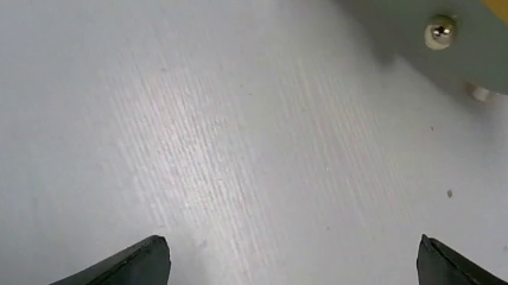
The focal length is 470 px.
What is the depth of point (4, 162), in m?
0.257
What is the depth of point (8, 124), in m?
0.260
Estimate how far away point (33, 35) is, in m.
0.269
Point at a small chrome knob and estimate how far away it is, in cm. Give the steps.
Position in the image: (439, 32)
Endpoints: (440, 16), (440, 49)
Apparent size = 49 - 16 = 33 px
Actual size ≈ 2.2 cm
Depth = focal length × actual size / apparent size = 470 × 2.2 / 33 = 31.3 cm
